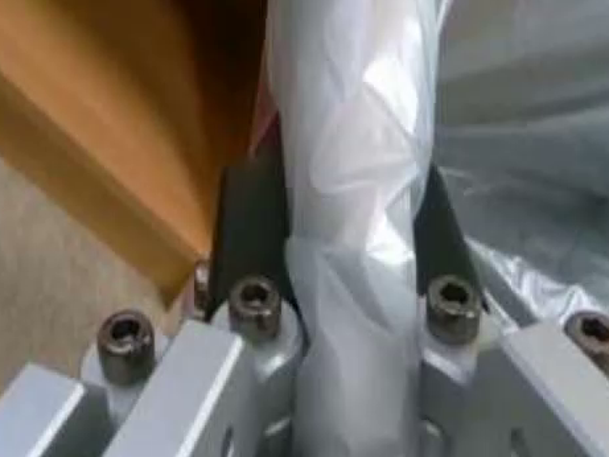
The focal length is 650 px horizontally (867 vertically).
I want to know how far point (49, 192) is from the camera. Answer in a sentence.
Seen from the camera, point (49, 192) lies at a depth of 48.5 cm.

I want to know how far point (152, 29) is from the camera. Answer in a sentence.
Seen from the camera, point (152, 29) lies at a depth of 57.4 cm.

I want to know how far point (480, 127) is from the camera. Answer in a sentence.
Seen from the camera, point (480, 127) lies at a depth of 16.6 cm.

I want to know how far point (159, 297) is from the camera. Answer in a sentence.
Seen from the camera, point (159, 297) lies at a depth of 56.1 cm.

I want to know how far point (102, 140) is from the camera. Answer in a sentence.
Seen from the camera, point (102, 140) lies at a depth of 47.3 cm.

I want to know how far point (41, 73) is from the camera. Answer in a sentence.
Seen from the camera, point (41, 73) lies at a depth of 44.2 cm.

